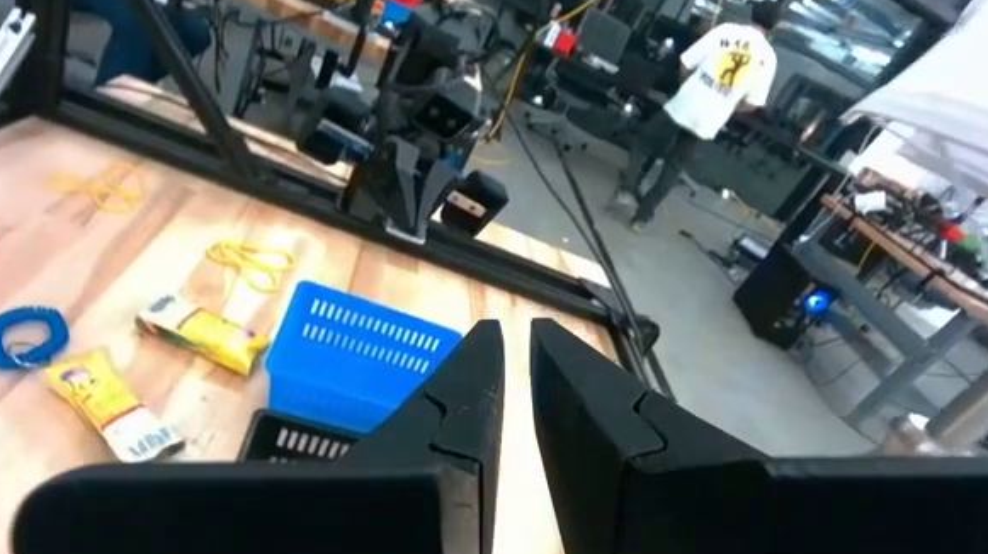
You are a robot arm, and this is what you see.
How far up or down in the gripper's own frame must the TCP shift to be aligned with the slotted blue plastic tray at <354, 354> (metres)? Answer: down by 0.201
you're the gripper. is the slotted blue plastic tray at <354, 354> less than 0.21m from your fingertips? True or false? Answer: false
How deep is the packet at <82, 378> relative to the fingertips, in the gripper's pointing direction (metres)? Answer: 0.201
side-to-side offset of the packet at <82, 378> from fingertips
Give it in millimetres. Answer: left by 260
